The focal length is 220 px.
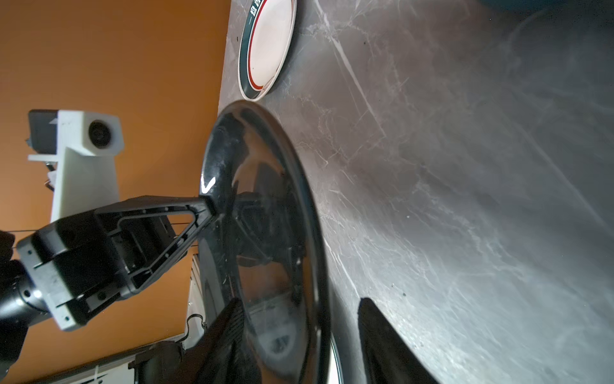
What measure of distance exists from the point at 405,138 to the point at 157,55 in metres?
0.595

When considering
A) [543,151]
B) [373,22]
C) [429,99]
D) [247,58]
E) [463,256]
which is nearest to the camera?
[543,151]

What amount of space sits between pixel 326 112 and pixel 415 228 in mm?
146

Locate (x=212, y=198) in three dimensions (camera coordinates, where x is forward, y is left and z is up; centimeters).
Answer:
(16.8, 6.8, -0.9)

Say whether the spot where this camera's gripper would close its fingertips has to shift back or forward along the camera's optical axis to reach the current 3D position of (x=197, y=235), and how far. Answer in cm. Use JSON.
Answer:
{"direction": "forward", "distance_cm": 7.9}

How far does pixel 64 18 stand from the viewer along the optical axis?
0.417 metres

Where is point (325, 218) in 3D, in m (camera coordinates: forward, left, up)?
(0.234, -0.028, -0.033)

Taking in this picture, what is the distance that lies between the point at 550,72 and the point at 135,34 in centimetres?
67.0

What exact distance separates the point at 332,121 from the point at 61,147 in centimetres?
22.6

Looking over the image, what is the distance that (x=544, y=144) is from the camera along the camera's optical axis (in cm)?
11.2

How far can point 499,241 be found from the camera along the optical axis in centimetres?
12.4

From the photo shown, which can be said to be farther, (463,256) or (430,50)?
(430,50)

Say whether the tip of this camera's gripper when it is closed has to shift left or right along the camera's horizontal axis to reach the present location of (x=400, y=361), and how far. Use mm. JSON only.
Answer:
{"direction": "right", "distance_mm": 29}

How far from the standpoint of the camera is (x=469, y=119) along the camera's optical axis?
138mm

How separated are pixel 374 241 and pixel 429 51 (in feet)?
0.471

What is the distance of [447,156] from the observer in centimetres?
14.6

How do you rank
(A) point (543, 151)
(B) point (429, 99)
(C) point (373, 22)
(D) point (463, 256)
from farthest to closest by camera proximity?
1. (C) point (373, 22)
2. (B) point (429, 99)
3. (D) point (463, 256)
4. (A) point (543, 151)

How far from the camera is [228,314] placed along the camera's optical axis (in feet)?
0.268

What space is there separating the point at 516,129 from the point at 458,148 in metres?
0.028

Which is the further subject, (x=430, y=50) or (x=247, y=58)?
(x=247, y=58)

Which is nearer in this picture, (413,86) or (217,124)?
(217,124)

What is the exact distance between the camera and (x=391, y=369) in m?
0.062

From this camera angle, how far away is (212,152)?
0.151 m

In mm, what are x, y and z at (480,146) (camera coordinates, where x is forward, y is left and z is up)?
(133, -111, 23)

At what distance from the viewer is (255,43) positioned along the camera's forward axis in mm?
387

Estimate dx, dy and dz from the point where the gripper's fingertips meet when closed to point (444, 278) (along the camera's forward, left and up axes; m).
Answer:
(0.050, -0.098, -0.008)

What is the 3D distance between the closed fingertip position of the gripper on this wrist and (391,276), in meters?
0.110
